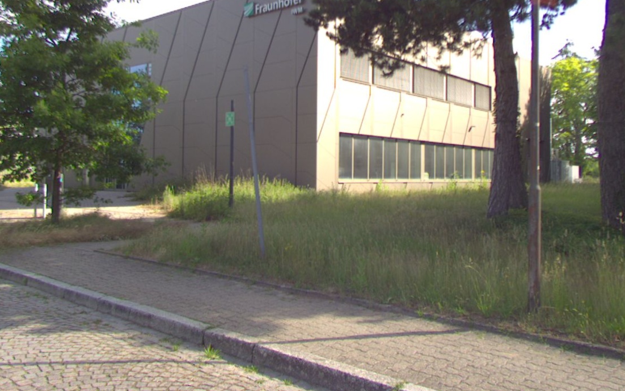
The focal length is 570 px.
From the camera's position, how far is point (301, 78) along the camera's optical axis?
80.4ft

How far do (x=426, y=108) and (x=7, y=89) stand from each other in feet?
76.4

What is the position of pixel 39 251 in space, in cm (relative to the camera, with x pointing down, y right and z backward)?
(98, -495, -1032)

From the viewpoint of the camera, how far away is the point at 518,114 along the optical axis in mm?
13447

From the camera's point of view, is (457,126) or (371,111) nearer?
(371,111)

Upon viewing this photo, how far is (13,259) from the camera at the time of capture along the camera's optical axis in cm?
942

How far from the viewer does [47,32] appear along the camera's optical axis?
12.6 meters

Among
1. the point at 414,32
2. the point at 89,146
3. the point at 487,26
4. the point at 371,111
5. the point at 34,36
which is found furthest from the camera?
the point at 371,111

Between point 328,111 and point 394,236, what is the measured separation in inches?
610

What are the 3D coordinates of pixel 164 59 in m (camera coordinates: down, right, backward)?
(-7.38, -8.30, -31.15)

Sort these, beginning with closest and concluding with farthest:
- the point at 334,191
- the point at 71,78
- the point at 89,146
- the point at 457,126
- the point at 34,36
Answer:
the point at 34,36, the point at 71,78, the point at 89,146, the point at 334,191, the point at 457,126

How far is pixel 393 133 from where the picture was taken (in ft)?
93.8

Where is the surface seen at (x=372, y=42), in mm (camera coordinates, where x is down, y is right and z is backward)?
(-3012, 1228, -11319)

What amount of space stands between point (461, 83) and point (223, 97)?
15.2m

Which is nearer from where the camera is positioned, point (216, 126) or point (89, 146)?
point (89, 146)

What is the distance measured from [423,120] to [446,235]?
70.7ft

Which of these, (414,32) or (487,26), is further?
(414,32)

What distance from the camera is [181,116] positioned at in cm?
3011

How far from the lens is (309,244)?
831 cm

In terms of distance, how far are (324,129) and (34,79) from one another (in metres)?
14.0

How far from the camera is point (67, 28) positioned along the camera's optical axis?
12767mm

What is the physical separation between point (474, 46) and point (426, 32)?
1082mm

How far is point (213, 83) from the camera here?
1120 inches
